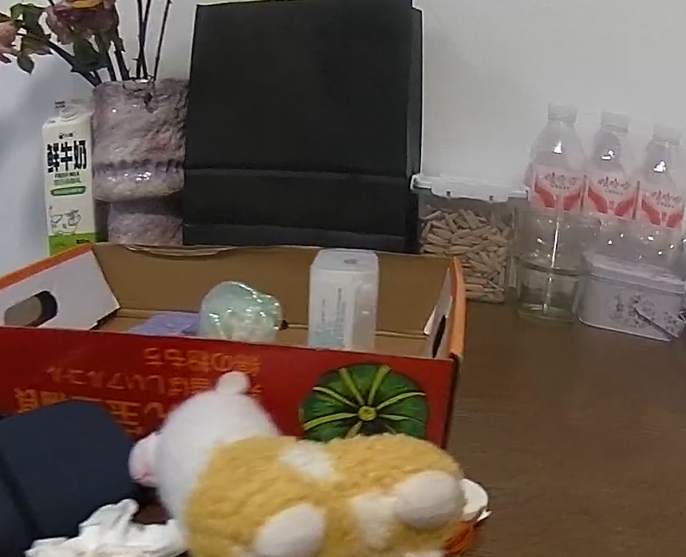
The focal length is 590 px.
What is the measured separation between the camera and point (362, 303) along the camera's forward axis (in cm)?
36.5

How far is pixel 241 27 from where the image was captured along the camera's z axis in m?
0.624

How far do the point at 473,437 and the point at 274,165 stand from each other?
0.407 m

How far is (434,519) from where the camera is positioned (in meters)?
0.189

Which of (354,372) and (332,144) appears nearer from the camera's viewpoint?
(354,372)

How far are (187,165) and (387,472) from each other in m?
0.545

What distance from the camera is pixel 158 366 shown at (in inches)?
10.79

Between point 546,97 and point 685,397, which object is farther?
point 546,97

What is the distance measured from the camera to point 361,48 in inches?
23.17

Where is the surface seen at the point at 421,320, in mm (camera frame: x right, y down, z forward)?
(64, 34, 485)

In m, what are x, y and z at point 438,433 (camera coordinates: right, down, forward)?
(0.044, 0.070, 0.263)

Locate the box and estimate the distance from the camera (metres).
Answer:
(187, 385), 0.275 metres

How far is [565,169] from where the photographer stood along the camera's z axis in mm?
626

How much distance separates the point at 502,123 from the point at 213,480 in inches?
23.65

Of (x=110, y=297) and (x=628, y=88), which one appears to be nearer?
(x=110, y=297)

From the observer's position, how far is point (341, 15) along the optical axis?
1.938ft

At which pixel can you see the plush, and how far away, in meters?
(319,504), 0.179 meters

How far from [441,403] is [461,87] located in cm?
52.0

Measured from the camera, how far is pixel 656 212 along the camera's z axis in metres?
0.602
